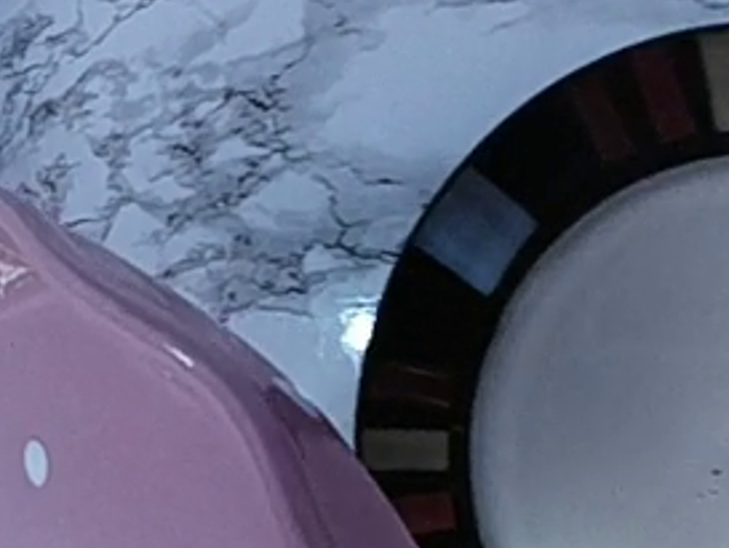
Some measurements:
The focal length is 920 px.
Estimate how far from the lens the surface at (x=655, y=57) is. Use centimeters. 22.5
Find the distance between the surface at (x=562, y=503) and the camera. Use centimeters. 24.4
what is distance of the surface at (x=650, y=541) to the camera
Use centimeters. 22.7
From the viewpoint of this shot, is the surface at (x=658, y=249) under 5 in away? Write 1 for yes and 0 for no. 0
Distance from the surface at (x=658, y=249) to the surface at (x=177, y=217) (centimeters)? 20.4
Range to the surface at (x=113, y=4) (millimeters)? 415
